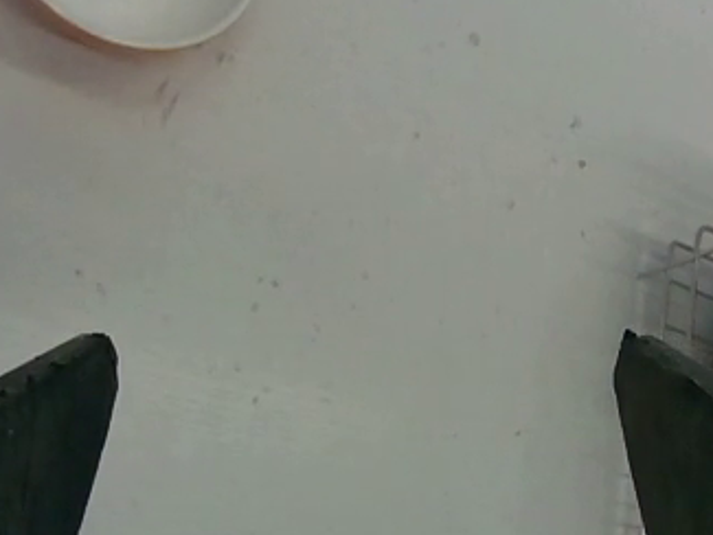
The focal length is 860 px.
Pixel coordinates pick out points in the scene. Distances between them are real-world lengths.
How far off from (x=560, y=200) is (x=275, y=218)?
196 millimetres

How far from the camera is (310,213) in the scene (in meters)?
0.449

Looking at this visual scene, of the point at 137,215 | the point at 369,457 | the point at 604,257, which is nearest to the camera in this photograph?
the point at 137,215

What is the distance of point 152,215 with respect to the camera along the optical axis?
1.342 ft

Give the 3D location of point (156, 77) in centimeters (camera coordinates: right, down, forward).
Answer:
(-9.7, -9.3, 42.2)

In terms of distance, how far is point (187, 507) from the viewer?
0.393m

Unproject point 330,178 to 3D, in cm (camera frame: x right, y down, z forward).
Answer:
(-1.4, -4.8, 45.8)

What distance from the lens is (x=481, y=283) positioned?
1.620 feet

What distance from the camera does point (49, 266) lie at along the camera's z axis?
0.383 meters

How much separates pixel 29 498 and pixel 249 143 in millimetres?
334

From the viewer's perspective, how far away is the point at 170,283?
1.336ft

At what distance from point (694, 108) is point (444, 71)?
0.224 metres

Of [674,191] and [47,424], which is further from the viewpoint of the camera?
[674,191]

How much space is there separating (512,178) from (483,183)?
0.075ft

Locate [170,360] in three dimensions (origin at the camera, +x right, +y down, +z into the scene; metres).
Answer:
(-0.086, 0.043, 0.401)

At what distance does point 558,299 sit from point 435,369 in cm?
10.2

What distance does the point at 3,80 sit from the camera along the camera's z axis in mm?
387

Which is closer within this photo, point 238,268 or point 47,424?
point 47,424

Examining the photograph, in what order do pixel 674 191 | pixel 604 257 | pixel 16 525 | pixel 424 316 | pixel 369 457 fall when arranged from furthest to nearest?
1. pixel 674 191
2. pixel 604 257
3. pixel 424 316
4. pixel 369 457
5. pixel 16 525

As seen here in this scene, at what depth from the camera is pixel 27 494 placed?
118 mm

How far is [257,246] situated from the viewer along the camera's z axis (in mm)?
432

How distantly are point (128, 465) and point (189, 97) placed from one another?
0.178m

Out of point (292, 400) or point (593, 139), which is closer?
point (292, 400)
